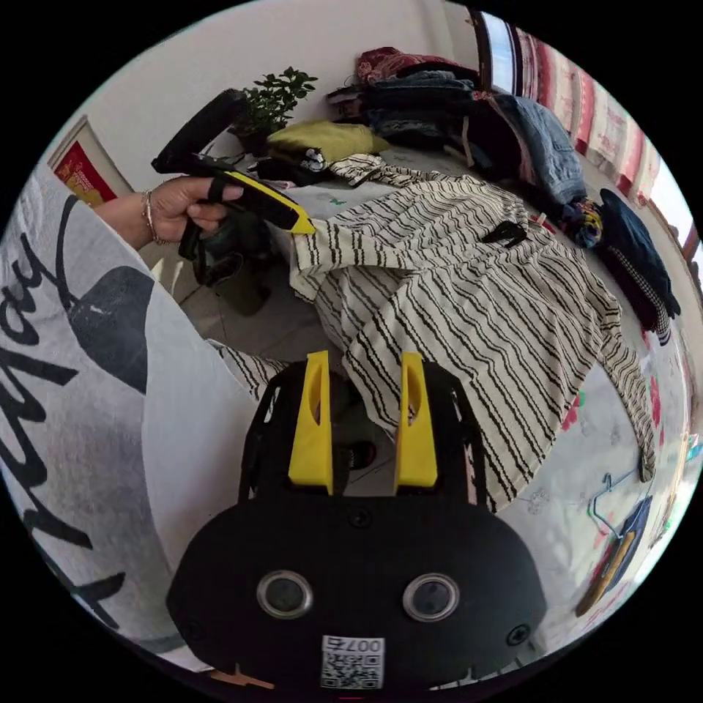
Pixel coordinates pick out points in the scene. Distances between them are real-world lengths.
**Find the distance between the spot at pixel x=391, y=174 and the spot at pixel x=307, y=488.**
~0.618 m.

**Say whether the spot at pixel x=316, y=473 is located less than 0.1 m from the camera that shot this. (yes/no)**
Yes.

**Is distance camera to the spot at pixel x=307, y=488 smaller than 0.04 m? (yes/no)**
No.

